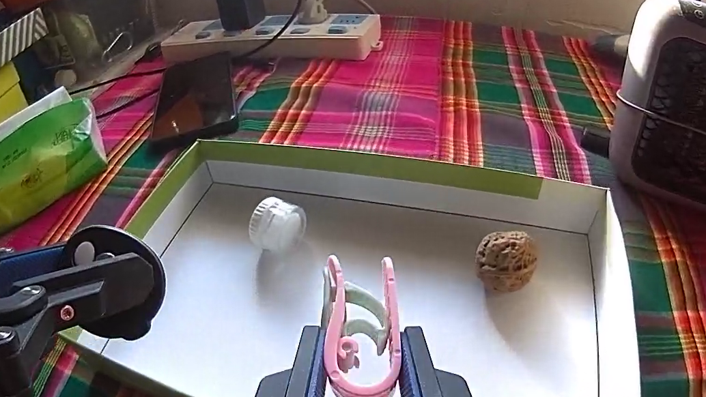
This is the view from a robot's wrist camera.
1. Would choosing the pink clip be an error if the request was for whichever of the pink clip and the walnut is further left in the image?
No.
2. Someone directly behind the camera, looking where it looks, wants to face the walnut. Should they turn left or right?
Right.
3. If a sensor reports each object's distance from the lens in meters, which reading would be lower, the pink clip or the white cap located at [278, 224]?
The pink clip.
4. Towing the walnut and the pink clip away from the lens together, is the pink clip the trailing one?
Yes.
